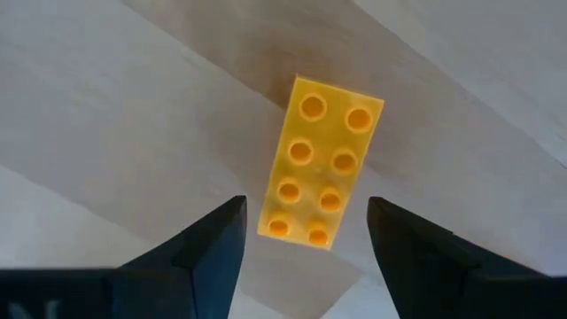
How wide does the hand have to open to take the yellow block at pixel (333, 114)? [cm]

3.2 cm

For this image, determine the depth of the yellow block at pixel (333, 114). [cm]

10.5 cm

